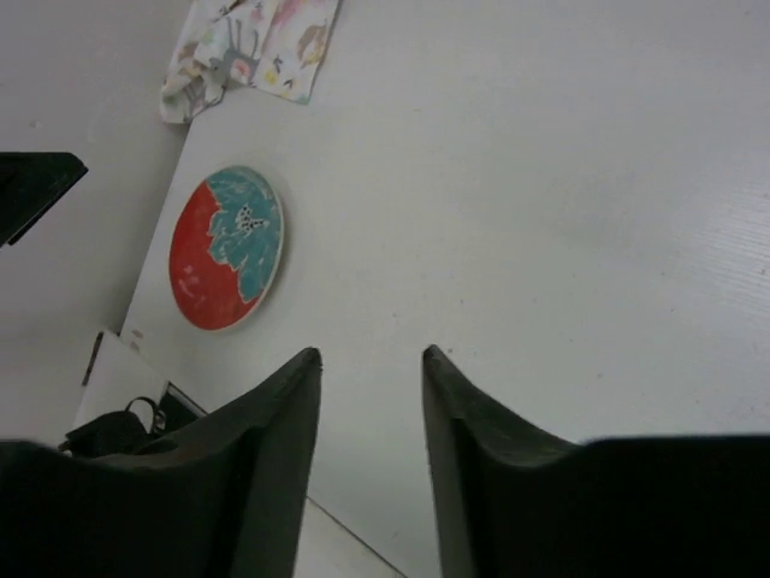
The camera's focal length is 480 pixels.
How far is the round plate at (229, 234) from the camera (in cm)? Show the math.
Actual size ≈ 20.9 cm
Opposite edges: (205, 329), (246, 167)
Size in the image = sqrt((246 - 205)^2 + (329 - 167)^2) = 167 px
Distance = focal length * actual size / size in the image = 480 * 20.9 / 167 = 60.1 cm
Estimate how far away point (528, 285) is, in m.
0.404
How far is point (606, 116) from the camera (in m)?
0.387
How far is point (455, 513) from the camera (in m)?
0.075
